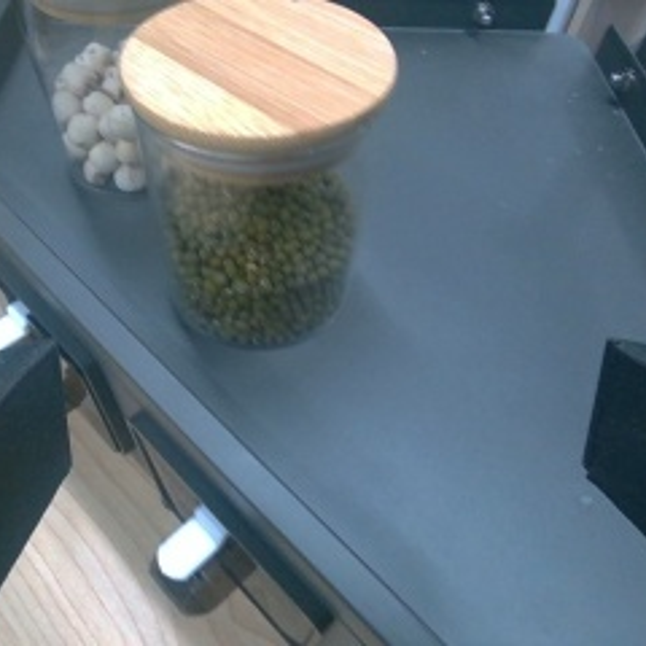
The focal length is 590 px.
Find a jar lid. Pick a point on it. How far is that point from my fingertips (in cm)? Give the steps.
Where the fingertips would meet: at (322, 357), depth ≈ 11.2 cm
Jar lid: at (254, 74), depth ≈ 13.4 cm
Forward = object depth − fingertip depth = 13.4 − 11.2 = 2.2 cm
Right of the fingertips ≈ -1.4 cm
Down from the fingertips ≈ -6.4 cm
Straight-line distance = √(forward² + right² + down²) = √(2.2² + (-1.4)² + (-6.4)²) = 6.9 cm
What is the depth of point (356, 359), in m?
0.187
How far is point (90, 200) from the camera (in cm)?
22.6
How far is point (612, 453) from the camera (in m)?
0.090
